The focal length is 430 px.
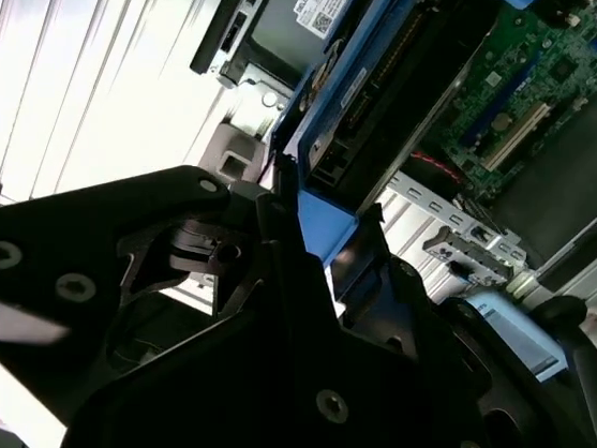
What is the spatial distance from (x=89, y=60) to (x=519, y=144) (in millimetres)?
467

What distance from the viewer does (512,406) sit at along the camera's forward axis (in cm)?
9.8

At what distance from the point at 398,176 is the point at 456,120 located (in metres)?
0.183

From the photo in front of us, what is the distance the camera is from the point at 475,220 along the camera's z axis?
340 mm

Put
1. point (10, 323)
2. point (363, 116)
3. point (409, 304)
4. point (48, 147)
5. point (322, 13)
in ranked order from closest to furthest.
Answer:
point (10, 323) → point (409, 304) → point (363, 116) → point (322, 13) → point (48, 147)

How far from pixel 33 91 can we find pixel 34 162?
0.085 meters

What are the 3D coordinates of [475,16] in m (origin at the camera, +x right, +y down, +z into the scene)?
(0.050, -0.059, 0.120)

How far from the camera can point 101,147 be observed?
19.10 inches

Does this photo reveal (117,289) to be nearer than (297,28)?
Yes

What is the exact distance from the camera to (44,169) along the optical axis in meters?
0.498

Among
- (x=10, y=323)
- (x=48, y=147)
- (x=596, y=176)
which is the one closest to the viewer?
(x=10, y=323)

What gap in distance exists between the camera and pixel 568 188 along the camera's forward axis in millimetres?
414

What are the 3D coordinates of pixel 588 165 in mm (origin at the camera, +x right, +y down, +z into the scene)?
(277, -56, 405)

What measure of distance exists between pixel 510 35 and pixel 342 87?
0.361 metres

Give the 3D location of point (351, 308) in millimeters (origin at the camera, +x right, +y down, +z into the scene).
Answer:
(16, 26, 129)

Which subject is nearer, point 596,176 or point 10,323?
point 10,323

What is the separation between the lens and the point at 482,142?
466 millimetres

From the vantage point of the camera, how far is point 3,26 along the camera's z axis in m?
0.420

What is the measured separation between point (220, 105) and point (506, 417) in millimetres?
425

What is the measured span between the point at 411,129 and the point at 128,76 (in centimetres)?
40.3

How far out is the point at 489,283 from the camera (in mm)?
426

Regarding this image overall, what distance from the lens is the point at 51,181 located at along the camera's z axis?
50.6cm
